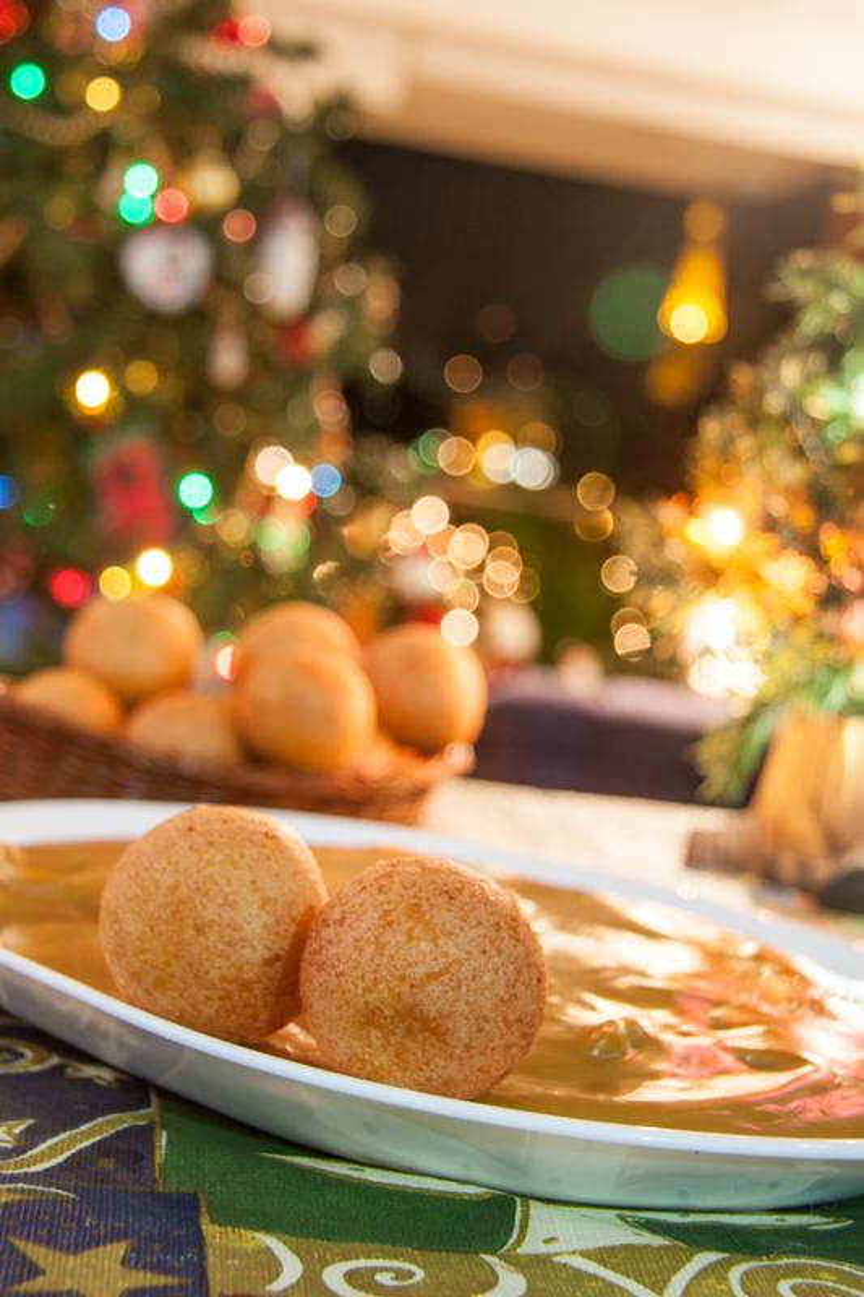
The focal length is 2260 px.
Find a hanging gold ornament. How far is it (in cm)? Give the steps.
Location: (697, 281)
Edge pixels: (689, 346), (707, 203)
Size in the image = √((707 - 689)² + (346 - 203)²) = 144 px
Real size ≈ 13.2 cm
Depth = focal length × real size / size in the image = 2260 × 13.2 / 144 = 207.2 cm
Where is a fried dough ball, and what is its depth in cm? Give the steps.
Location: (423, 976)
Edge pixels: (310, 931), (537, 1025)
Size in the image = √((537 - 310)² + (1025 - 931)²) = 246 px
Real size ≈ 5.3 cm
Depth = focal length × real size / size in the image = 2260 × 5.3 / 246 = 48.7 cm
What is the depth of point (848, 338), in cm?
68.1
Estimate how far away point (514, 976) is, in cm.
48.5
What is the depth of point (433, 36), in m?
1.740
